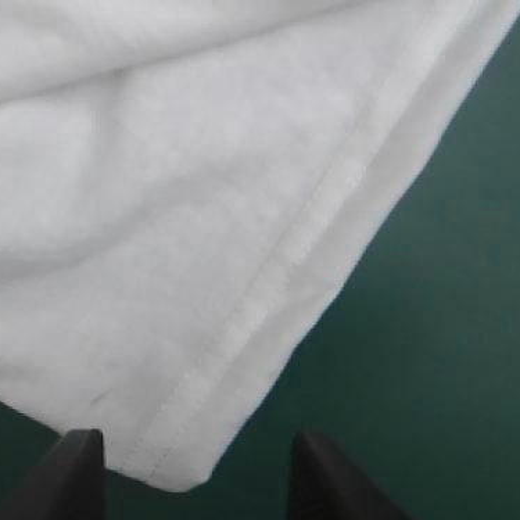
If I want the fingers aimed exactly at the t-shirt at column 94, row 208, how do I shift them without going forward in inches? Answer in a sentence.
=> The in-plane displacement between the gripper axis and the t-shirt at column 94, row 208 amounts to 1.0 inches left and 1.3 inches up.
